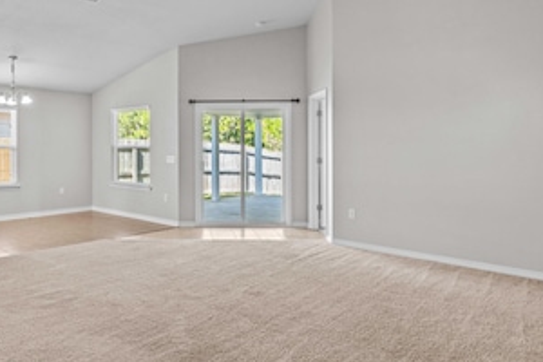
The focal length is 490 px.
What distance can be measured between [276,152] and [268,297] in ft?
15.2

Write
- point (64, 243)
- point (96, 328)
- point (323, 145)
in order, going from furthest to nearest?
point (323, 145), point (64, 243), point (96, 328)

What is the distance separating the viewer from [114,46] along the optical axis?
6.72 metres

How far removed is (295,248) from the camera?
600 centimetres

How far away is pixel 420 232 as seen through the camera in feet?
18.7

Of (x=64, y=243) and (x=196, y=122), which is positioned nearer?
(x=64, y=243)

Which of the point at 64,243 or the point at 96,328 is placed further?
the point at 64,243

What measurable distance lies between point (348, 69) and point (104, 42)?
11.0 ft

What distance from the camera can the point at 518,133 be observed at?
5.07m

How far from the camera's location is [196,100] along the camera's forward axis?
292 inches

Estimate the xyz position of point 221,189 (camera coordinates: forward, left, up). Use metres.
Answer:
(8.58, 0.94, -0.12)

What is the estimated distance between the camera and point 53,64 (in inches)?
272

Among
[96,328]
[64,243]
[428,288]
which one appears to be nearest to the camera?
[96,328]

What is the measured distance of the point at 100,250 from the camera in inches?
217

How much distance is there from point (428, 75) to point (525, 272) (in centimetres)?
210

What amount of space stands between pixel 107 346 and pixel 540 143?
4182 millimetres

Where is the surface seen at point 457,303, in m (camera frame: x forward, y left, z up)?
(4.26, -1.38, -0.93)

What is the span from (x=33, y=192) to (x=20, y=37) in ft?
11.0

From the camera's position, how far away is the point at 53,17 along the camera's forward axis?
209 inches

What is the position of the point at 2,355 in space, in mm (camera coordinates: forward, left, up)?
(2702, 1581, -1025)

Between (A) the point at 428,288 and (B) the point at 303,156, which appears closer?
(A) the point at 428,288

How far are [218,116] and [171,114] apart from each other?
79 cm

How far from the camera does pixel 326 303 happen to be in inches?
161
